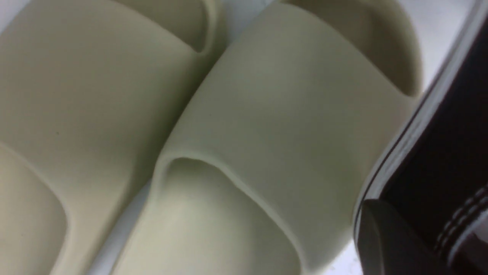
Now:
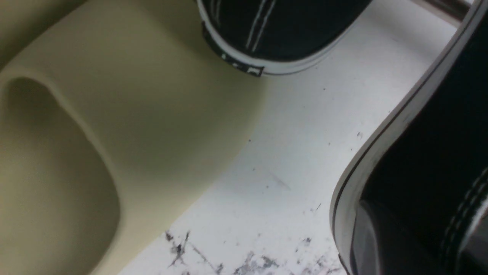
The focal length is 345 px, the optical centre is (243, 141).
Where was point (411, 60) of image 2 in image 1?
out of view
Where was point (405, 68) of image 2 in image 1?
out of view
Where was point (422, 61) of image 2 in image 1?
out of view
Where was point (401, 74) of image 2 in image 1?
out of view
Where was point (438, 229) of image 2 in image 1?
on the gripper
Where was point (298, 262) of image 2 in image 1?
out of view
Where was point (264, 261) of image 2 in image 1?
out of view
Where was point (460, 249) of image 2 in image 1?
on the gripper
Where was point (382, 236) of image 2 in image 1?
on the gripper
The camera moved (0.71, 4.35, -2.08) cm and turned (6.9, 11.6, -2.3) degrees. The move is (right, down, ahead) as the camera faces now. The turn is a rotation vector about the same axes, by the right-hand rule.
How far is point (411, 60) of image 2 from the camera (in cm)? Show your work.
Same point in image 1: out of view, so can't triangulate
Depth ≈ 23.6 cm
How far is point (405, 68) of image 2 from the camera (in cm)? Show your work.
Same point in image 1: out of view, so can't triangulate
Depth ≈ 23.6 cm
